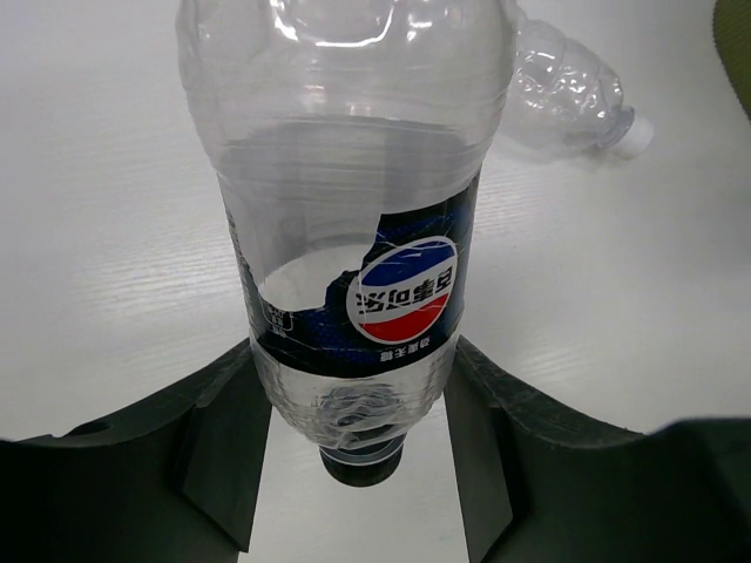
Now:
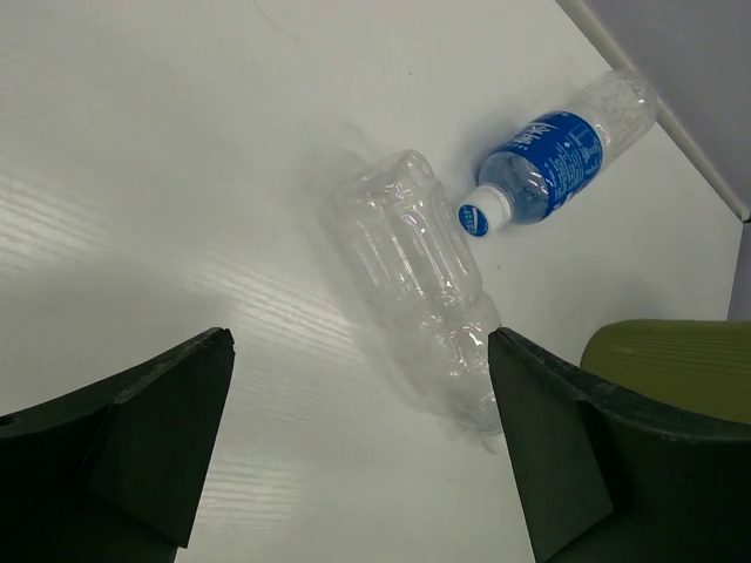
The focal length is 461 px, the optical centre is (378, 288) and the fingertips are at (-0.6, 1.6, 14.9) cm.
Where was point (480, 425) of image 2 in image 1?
[600, 138]
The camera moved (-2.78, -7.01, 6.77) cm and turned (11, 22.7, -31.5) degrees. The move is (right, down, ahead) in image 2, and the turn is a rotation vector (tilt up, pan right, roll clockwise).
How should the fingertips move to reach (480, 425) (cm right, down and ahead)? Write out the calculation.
Same point in image 1: (600, 138)
Lens distortion: small
With the camera's turn undone = (600, 138) rotated by (-11, -22.7, 31.5) degrees = (423, 312)
Shift in y = 312 − 425 = -113 px
Pixels from centre = 312 − 288 = 24 px
Depth = (focal length × move down − pixels from centre × move ahead) / shift = (461 × (-7.01) − 24 × 6.77) / (-113) = (-3231.61 − 162.48) / (-113) = -3394.09 / (-113) = 30.0 cm
Right of the camera = (x − centre x) × depth / focal length = (480 − 378) × 30.0 / 461 = 6.6 cm
Down from the camera = (y − centre y) × depth / focal length = (425 − 288) × 30.0 / 461 = 8.9 cm
Offset = (right, down, depth) − fingertips = (6.6, 8.9, 30.0) − (-0.6, 1.6, 14.9) = (7.2, 7.3, 15.1) cm
If I closed now, would that point be between the fingertips? no
